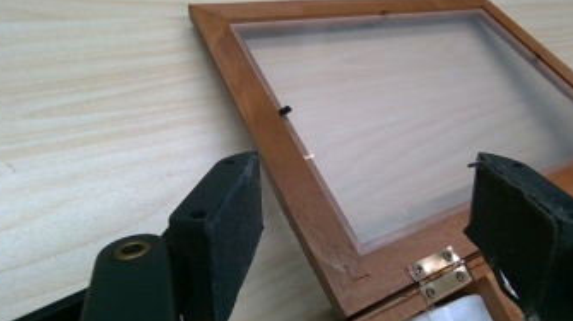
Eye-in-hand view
(1) If the lid hinge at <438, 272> were slid sideways to the farther side edge of the photo, which edge would it reach, right or left?
a. right
b. left
Solution: b
(2) Which side edge of the frame is the wooden box at <385, 87> closest to: left or right?
a. left
b. right
Solution: b
